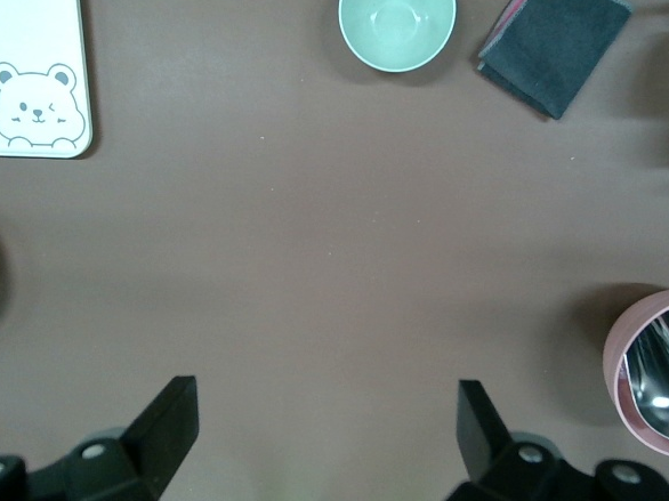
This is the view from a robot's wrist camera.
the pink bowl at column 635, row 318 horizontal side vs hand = Right
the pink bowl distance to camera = 483 mm
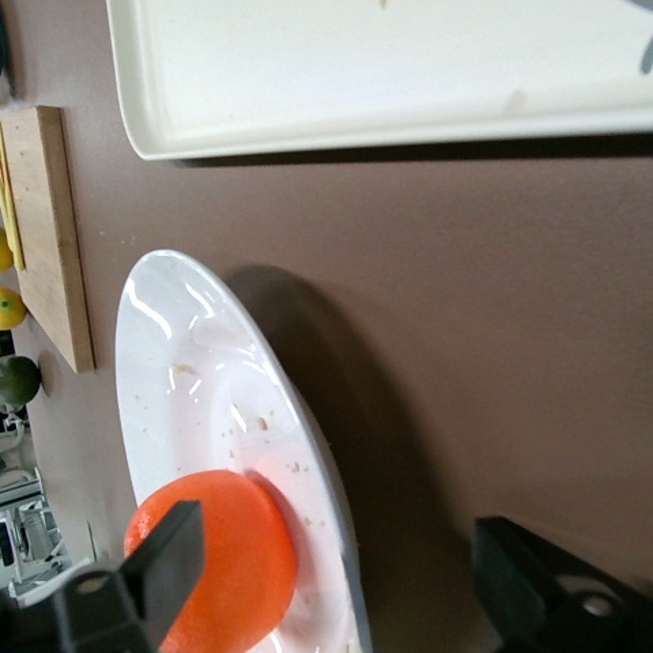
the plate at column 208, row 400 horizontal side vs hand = Left
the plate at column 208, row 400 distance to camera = 245 mm
